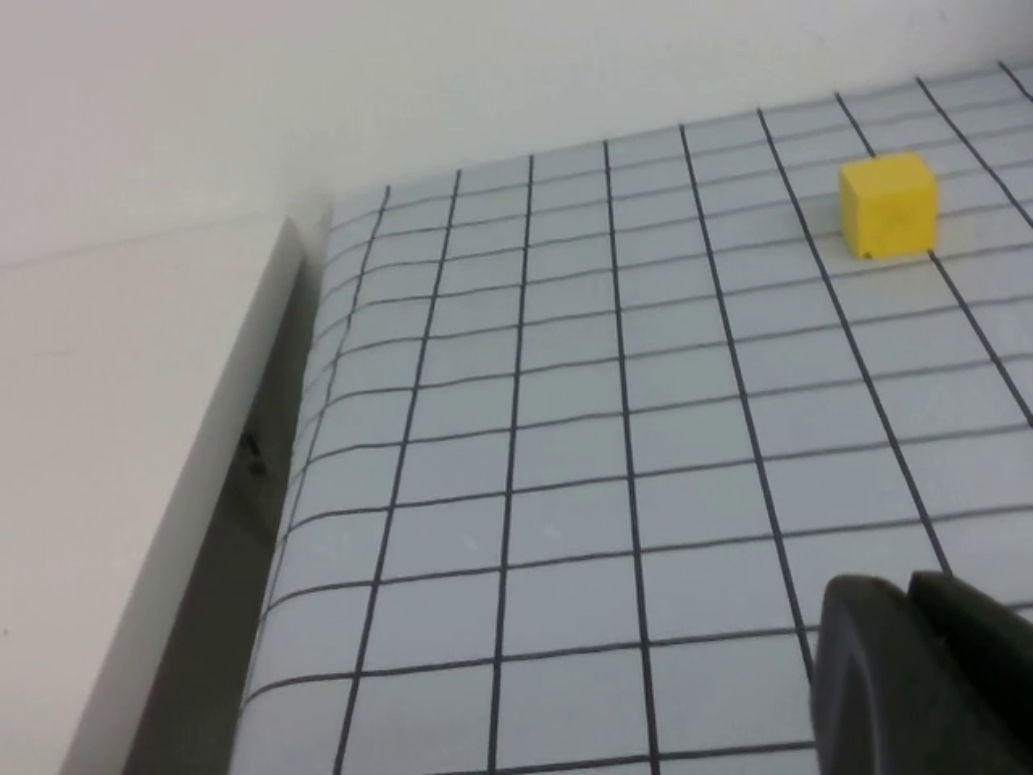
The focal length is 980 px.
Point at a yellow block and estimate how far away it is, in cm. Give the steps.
Position in the image: (886, 204)
Edge pixels: (885, 155), (893, 258)
Apparent size = √((893 − 885)² + (258 − 155)²) = 103 px
Actual size ≈ 4.8 cm
Distance from the camera = focal length × actual size ÷ apparent size = 980 × 4.8 ÷ 103 = 45.7 cm
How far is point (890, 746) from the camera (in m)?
0.076
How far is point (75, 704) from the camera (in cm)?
34.0
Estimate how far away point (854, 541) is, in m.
0.326
